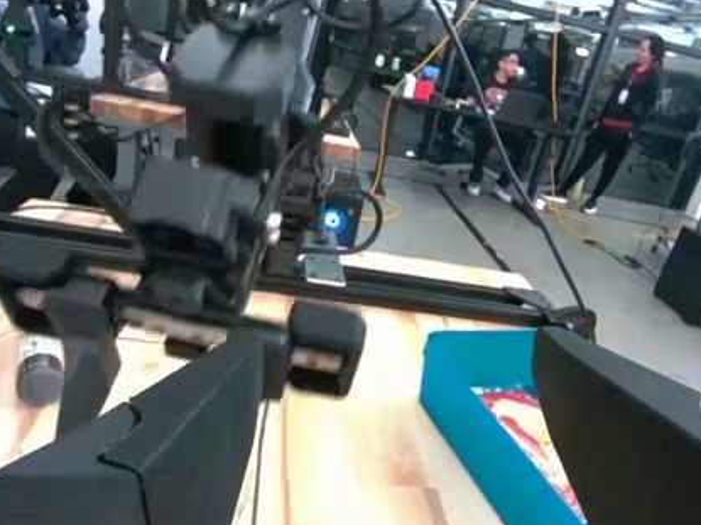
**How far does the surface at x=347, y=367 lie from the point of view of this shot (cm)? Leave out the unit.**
27.4

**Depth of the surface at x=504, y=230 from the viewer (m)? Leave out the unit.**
4.041

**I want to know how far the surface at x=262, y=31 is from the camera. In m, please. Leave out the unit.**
0.285

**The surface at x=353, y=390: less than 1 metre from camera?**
Yes

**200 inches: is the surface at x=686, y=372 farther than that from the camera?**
No

